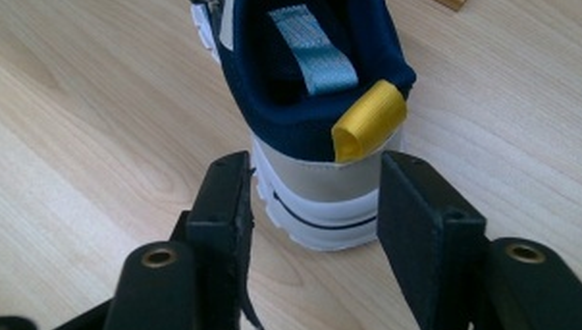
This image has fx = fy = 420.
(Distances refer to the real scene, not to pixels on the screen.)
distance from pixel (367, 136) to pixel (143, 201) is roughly 6.3 in
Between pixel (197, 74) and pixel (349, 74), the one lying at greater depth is pixel (197, 74).
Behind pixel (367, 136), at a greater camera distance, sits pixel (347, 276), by 3.8 in.
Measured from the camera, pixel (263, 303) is 8.7 in away.
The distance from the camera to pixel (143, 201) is 9.4 in.
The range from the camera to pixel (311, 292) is 8.7 in.
